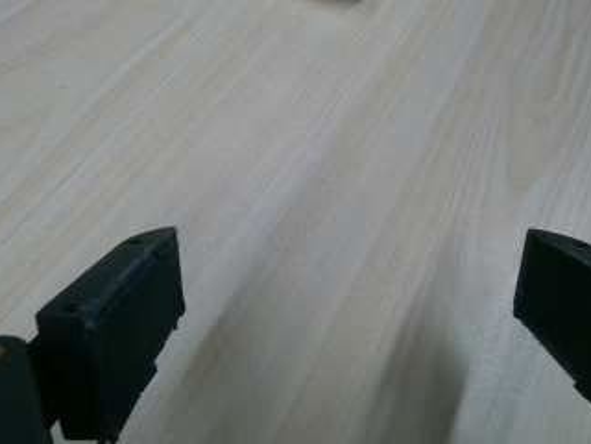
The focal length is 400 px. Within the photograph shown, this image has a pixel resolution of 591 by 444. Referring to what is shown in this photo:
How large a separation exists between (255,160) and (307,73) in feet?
0.163

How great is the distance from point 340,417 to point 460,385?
0.035m

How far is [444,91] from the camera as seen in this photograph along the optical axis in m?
0.163

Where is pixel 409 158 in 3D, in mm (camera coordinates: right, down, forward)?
(42, -24, 146)

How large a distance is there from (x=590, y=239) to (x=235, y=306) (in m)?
0.120

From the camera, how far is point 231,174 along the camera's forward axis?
141 mm

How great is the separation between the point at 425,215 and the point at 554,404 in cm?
6.5

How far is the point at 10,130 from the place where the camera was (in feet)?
0.486

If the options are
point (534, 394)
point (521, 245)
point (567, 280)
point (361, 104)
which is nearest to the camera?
point (567, 280)

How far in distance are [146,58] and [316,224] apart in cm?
10.4

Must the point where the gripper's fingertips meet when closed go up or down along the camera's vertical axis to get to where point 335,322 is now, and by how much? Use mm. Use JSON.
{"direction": "down", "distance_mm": 23}

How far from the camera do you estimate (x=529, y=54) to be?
17.6cm

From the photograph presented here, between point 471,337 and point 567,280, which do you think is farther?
point 471,337

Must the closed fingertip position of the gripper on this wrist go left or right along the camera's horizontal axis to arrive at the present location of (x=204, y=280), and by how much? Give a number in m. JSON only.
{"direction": "left", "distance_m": 0.043}

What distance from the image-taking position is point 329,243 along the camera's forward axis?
0.129 meters

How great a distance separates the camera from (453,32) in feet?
0.598

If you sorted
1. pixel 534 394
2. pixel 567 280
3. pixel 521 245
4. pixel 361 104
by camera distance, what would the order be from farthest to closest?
1. pixel 361 104
2. pixel 521 245
3. pixel 534 394
4. pixel 567 280

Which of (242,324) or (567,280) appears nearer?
(567,280)

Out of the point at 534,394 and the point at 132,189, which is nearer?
the point at 534,394

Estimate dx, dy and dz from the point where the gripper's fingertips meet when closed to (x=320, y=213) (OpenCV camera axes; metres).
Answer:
(-0.007, -0.009, 0.022)

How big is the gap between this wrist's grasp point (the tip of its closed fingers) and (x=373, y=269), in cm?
1.8

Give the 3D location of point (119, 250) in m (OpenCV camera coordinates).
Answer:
(-0.034, 0.006, 0.079)

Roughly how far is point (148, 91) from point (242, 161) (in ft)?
0.169

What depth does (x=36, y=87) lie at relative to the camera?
0.159 m

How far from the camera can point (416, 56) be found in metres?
0.174

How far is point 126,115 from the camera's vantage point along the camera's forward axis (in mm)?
153

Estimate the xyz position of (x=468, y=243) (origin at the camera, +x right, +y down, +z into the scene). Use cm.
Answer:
(5.7, 0.7, 13.0)
